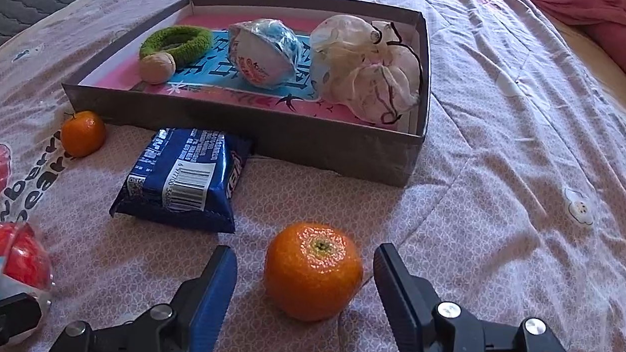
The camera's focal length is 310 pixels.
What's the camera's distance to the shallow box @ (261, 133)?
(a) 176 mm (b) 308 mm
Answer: a
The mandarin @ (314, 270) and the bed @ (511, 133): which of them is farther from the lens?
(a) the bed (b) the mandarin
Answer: a
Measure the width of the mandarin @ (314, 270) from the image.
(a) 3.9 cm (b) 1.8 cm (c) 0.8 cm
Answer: a
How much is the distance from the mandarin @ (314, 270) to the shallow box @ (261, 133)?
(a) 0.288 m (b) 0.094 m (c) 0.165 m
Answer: b
